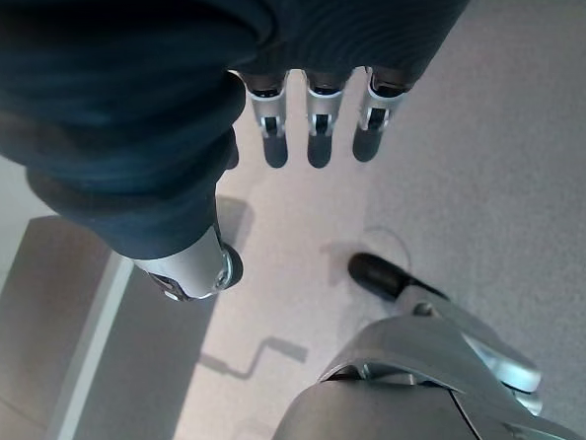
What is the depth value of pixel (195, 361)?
23.6 in
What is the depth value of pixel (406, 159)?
23.1 in
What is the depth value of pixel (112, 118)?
1.8 in
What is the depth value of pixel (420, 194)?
22.4 in
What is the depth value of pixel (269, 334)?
22.6 in
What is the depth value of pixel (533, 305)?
19.5 in
